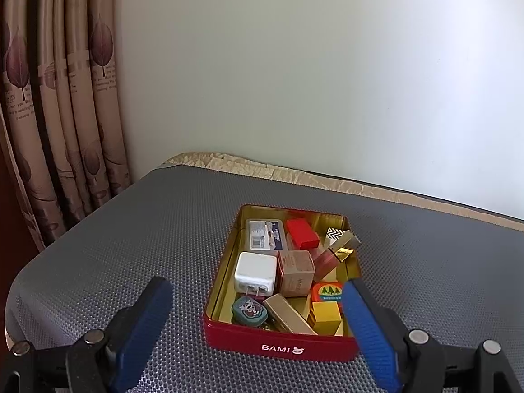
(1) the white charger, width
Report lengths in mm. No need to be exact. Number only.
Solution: 50
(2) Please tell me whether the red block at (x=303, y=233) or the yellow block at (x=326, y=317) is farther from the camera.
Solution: red block
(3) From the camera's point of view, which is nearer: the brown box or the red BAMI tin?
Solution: red BAMI tin
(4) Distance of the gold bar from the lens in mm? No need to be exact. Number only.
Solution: 300
